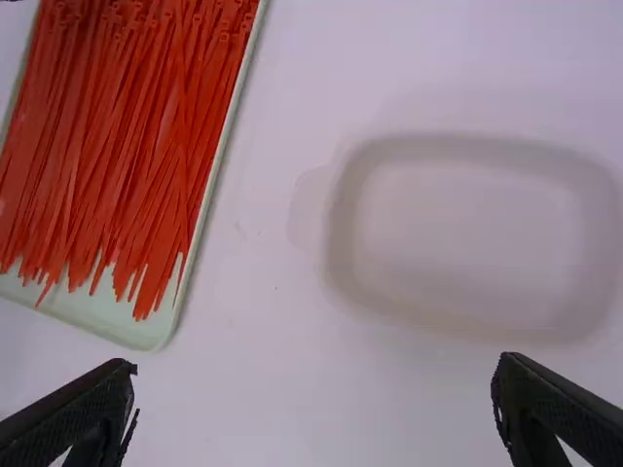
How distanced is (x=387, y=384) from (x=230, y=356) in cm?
13.0

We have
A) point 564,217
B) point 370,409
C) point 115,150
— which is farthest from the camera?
point 115,150

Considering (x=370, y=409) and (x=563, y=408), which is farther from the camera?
(x=370, y=409)

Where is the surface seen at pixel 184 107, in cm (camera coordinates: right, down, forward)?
(-11.6, -11.8, 34.4)

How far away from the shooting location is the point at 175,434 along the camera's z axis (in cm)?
32.4

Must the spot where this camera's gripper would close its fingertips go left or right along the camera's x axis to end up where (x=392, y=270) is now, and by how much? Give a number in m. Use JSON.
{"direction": "right", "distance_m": 0.060}

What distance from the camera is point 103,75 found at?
14.52 inches

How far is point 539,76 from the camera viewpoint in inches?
11.05

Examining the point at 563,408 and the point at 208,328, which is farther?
the point at 208,328

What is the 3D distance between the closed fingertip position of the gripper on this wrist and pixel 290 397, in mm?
227

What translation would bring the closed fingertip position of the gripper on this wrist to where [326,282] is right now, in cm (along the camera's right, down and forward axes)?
(1.0, 0.1, 21.0)

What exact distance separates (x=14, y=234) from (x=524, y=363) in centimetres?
46.2

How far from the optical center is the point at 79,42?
38.0 cm

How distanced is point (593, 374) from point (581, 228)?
9.7 cm

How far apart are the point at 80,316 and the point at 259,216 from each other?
202 millimetres

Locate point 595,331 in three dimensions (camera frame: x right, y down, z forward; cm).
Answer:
(18.7, 6.2, 25.0)

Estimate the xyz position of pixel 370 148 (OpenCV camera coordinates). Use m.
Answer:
(0.046, -0.072, 0.307)

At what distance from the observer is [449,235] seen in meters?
0.283

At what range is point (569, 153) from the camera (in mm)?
267

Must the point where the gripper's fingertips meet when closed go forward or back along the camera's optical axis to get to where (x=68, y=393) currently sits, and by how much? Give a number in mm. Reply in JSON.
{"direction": "back", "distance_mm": 21}

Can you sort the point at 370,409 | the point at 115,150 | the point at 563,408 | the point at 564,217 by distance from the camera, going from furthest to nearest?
the point at 115,150 → the point at 370,409 → the point at 564,217 → the point at 563,408

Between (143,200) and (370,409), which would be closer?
(370,409)

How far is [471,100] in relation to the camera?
0.955 feet

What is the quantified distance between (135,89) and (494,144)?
32.1 centimetres

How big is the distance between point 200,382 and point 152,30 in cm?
32.7

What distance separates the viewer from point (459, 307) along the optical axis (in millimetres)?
275

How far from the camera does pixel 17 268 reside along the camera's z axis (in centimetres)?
38.2
